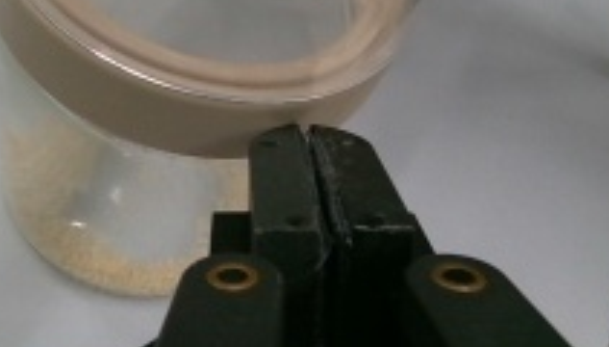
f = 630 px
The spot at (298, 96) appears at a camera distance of 11.6cm.
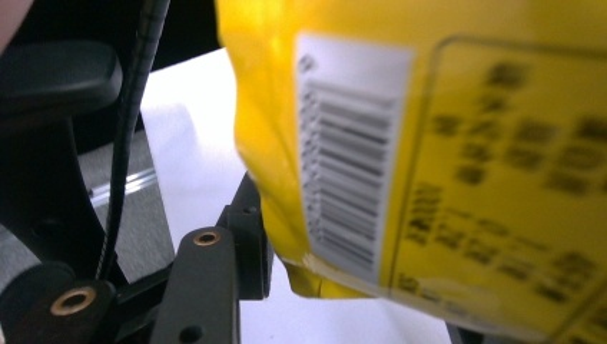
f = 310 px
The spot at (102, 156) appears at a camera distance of 118.6cm.
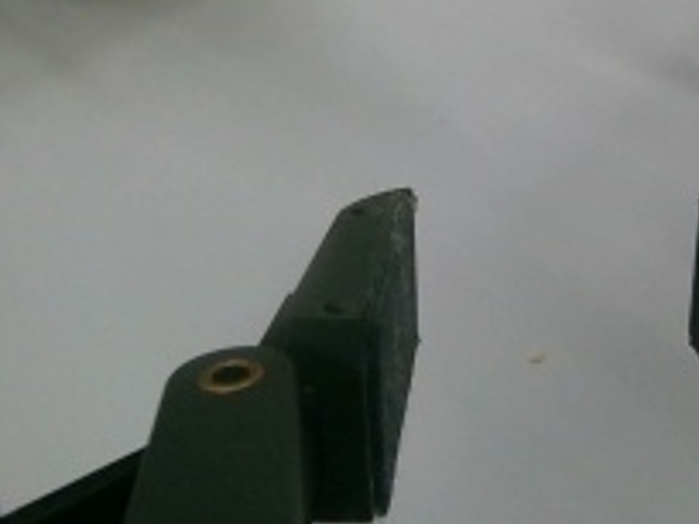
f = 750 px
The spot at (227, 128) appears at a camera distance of 24.7cm.
